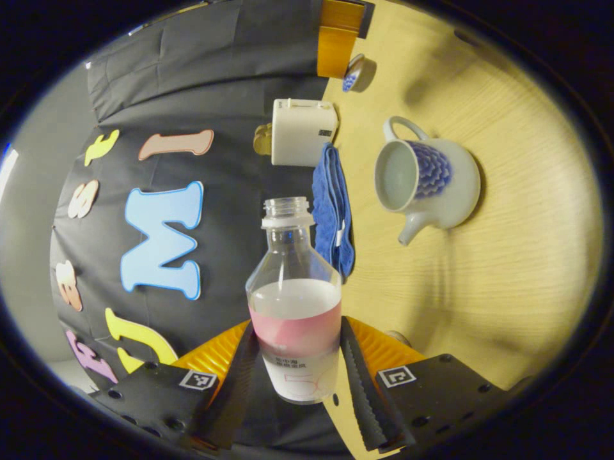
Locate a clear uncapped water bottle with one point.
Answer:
[296,300]

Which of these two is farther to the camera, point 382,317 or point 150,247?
point 150,247

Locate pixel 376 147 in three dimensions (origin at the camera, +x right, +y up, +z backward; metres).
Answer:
(0.119, 0.158, -0.305)

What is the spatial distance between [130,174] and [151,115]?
38.9 cm

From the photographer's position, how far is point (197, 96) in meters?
0.664

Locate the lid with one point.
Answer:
[352,71]

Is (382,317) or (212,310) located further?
(212,310)

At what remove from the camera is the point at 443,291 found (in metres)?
0.161

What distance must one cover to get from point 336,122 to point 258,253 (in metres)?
0.473

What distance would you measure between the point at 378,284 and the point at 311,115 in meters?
0.450

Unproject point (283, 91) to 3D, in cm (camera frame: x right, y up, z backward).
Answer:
(-9.3, 70.9, -71.3)

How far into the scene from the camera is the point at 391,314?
244mm

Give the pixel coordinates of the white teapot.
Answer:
(426,183)

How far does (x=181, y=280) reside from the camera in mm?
525

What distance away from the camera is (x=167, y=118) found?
0.628 m

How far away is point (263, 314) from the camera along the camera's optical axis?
3.97 inches

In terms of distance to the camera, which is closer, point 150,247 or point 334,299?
point 334,299

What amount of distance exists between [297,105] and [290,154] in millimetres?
168

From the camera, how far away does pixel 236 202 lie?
61.5 cm

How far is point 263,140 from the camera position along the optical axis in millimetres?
517
